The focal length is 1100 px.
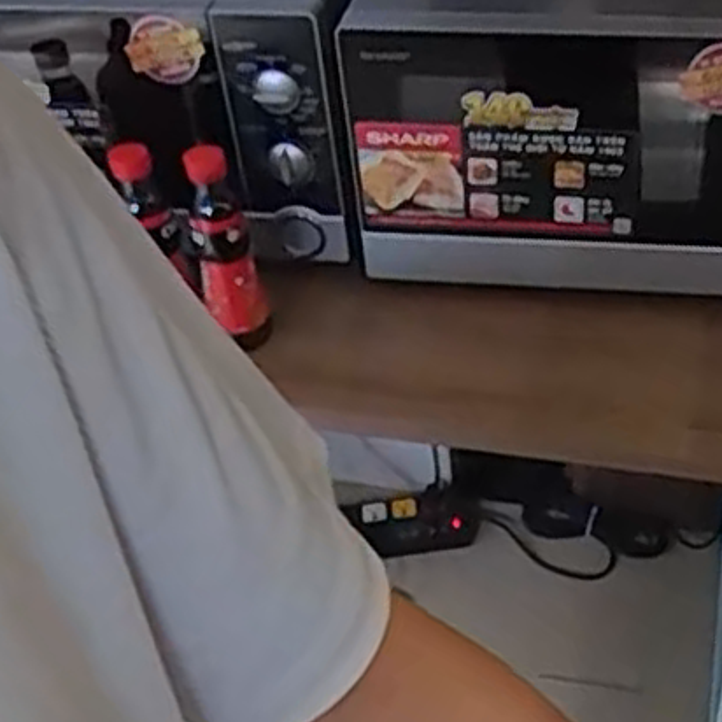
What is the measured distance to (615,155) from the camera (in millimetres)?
994

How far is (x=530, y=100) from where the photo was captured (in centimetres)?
97.7

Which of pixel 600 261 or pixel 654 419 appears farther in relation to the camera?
pixel 600 261

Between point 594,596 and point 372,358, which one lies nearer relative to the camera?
point 372,358

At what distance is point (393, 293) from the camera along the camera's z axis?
114.5cm

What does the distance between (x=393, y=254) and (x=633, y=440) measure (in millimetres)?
322

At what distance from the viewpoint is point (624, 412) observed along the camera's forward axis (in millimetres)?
968

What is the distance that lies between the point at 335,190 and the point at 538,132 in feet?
0.724

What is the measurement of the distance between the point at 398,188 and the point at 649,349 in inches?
11.29

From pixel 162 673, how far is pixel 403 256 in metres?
0.835

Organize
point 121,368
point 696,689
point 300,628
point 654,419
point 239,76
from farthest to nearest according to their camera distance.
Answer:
point 696,689
point 239,76
point 654,419
point 300,628
point 121,368

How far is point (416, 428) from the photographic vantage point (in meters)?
1.054

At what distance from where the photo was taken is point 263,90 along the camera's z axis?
1.063m

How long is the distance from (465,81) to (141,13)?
0.996 ft

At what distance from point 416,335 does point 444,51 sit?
27.7cm

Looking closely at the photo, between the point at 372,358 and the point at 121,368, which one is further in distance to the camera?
the point at 372,358

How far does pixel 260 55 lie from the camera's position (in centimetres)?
104.2

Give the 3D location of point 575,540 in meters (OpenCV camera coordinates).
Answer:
(0.378, 0.316, 1.901)

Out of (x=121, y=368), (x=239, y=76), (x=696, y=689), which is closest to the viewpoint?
(x=121, y=368)

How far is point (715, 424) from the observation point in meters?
0.959

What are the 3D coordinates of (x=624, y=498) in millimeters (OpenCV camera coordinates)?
(480, 251, 1959)

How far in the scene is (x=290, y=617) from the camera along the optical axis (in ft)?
1.195

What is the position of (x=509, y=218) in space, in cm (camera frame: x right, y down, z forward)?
(14.5, -13.9, 107.1)
